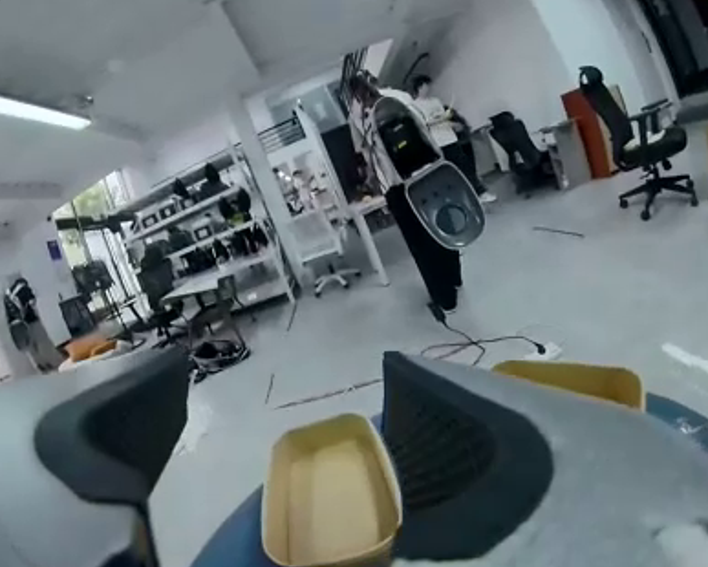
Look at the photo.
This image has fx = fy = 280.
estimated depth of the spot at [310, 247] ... 2.76 m.
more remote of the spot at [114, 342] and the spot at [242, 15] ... The spot at [114, 342].
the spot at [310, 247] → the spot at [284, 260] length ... 0.81 m.
